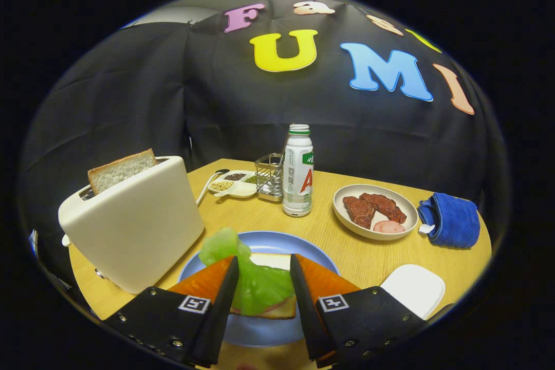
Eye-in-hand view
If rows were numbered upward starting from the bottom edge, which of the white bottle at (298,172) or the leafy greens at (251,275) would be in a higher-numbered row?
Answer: the white bottle
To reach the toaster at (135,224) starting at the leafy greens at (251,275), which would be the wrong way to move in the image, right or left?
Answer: right
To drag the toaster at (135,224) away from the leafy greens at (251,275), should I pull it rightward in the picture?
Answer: no
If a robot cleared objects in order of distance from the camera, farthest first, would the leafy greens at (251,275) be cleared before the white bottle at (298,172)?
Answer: no
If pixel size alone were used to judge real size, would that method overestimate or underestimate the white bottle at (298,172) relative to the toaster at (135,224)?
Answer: underestimate
